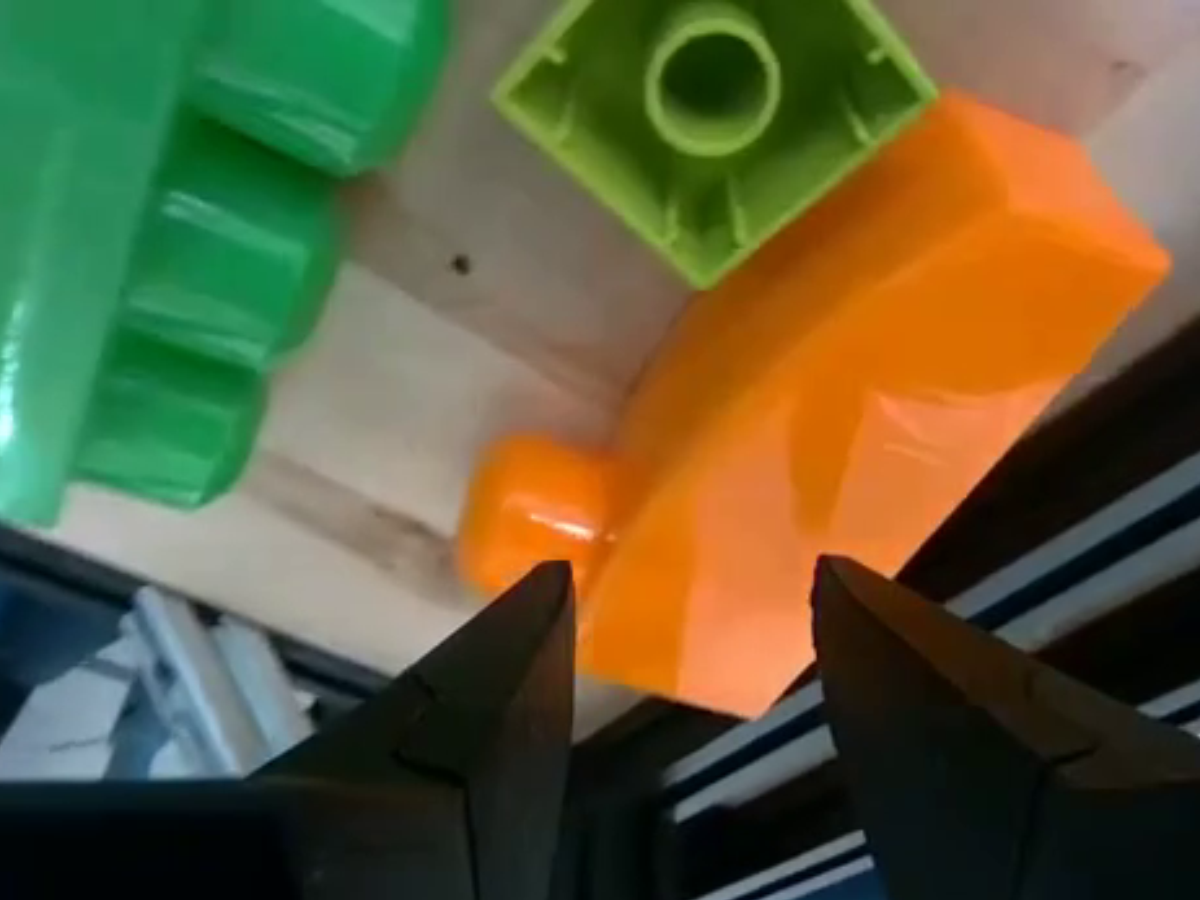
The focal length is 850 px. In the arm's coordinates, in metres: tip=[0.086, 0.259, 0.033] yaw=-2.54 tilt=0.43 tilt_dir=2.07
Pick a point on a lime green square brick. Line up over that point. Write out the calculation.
Lime green square brick: pixel (711, 105)
Going straight down, the gripper lands at: (709, 535)
Gap right in the picture ≈ -0.004 m
Gap up in the picture ≈ 0.054 m
Picture right, in the arm's axes = (cos(yaw), sin(yaw)) = (cos(-2.54), sin(-2.54)) = (-0.824, -0.566)
Picture up, in the arm's axes = (-sin(yaw), cos(yaw)) = (0.566, -0.824)
Move = gap right × picture right + gap up × picture up = -0.004 × (-0.824, -0.566) + 0.054 × (0.566, -0.824) = (0.034, -0.042) m
New position = tip + move = (0.086, 0.259) + (0.034, -0.042) = (0.120, 0.217) m
Distance to move = √(0.034² + (-0.042)²) = 0.054 m
Lined up to begin with (within 0.02 m)? 0.054 ≥ 0.02, so no
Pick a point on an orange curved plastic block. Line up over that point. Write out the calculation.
Orange curved plastic block: pixel (846, 444)
Going straight down, the gripper lands at: (709, 535)
Gap right in the picture ≈ 0.015 m
Gap up in the picture ≈ 0.017 m
Picture right, in the arm's axes = (cos(yaw), sin(yaw)) = (cos(-2.54), sin(-2.54)) = (-0.824, -0.566)
Picture up, in the arm's axes = (-sin(yaw), cos(yaw)) = (0.566, -0.824)
Move = gap right × picture right + gap up × picture up = 0.015 × (-0.824, -0.566) + 0.017 × (0.566, -0.824) = (-0.003, -0.022) m
New position = tip + move = (0.086, 0.259) + (-0.003, -0.022) = (0.083, 0.237) m
Distance to move = √((-0.003)² + (-0.022)²) = 0.022 m
Lined up to begin with (within 0.02 m)? 0.022 ≥ 0.02, so no
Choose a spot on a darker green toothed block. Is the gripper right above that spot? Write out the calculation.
Darker green toothed block: pixel (115, 234)
Going straight down, the gripper lands at: (709, 535)
Gap right in the picture ≈ -0.067 m
Gap up in the picture ≈ 0.044 m
Picture right, in the arm's axes = (cos(yaw), sin(yaw)) = (cos(-2.54), sin(-2.54)) = (-0.824, -0.566)
Picture up, in the arm's axes = (-sin(yaw), cos(yaw)) = (0.566, -0.824)
Move = gap right × picture right + gap up × picture up = -0.067 × (-0.824, -0.566) + 0.044 × (0.566, -0.824) = (0.080, 0.002) m
New position = tip + move = (0.086, 0.259) + (0.080, 0.002) = (0.166, 0.261) m
Distance to move = √(0.080² + 0.002²) = 0.080 m
Lined up (within 0.02 m)? 0.080 ≥ 0.02, so no
